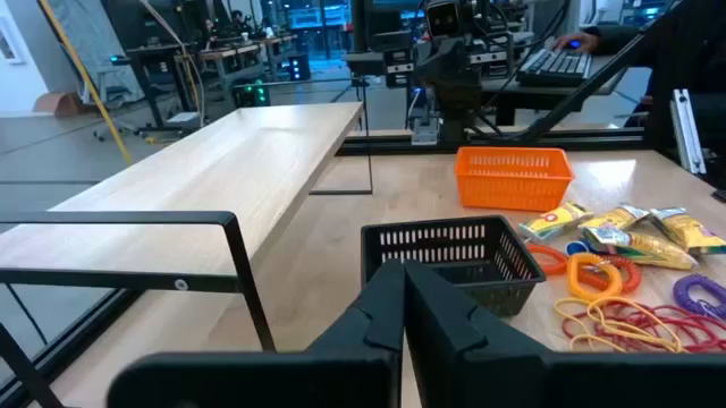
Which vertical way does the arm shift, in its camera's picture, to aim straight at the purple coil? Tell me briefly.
In the picture, down.

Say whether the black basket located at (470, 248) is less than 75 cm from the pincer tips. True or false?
true

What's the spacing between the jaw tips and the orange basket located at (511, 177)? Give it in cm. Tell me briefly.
About 42 cm from the orange basket located at (511, 177).

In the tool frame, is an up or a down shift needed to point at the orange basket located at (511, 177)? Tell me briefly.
Move down.

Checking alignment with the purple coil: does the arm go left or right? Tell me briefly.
Pretty sure it's right.

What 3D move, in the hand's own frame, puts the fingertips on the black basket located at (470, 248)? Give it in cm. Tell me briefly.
Shift 11 cm right, 13 cm down and 27 cm forward.

